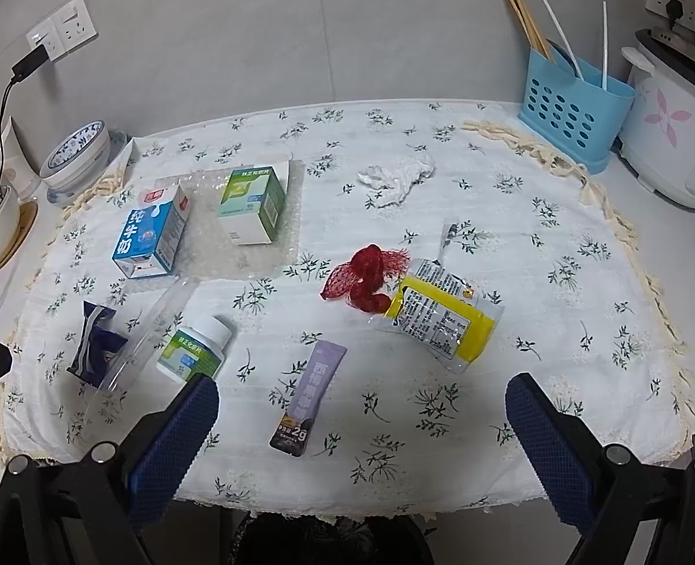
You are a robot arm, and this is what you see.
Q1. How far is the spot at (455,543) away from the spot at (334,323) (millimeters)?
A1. 791 millimeters

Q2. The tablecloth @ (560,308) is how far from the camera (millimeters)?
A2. 302 millimeters

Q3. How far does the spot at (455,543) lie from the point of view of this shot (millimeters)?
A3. 707 millimeters

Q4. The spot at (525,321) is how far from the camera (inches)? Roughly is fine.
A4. 12 inches

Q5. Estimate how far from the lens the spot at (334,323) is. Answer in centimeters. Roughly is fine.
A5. 32 centimeters

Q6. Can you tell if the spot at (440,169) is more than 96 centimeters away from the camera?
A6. no

